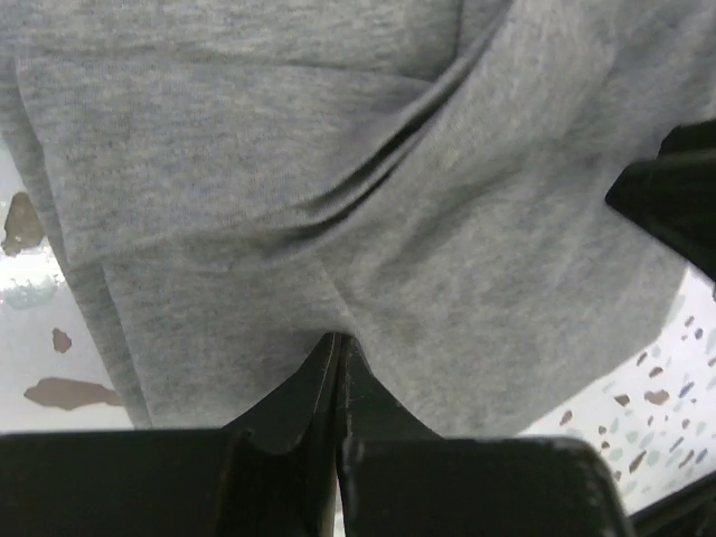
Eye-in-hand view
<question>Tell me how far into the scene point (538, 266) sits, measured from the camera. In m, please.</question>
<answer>roughly 0.170 m</answer>
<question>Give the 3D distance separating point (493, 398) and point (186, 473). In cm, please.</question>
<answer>roughly 17.2 cm</answer>
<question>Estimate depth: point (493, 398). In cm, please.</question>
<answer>roughly 18.5 cm</answer>
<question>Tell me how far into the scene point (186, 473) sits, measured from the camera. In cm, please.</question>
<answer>roughly 3.1 cm</answer>
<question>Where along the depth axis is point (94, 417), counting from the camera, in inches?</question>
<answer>roughly 5.9 in</answer>
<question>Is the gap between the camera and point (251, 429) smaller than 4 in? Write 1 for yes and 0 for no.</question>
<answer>1</answer>
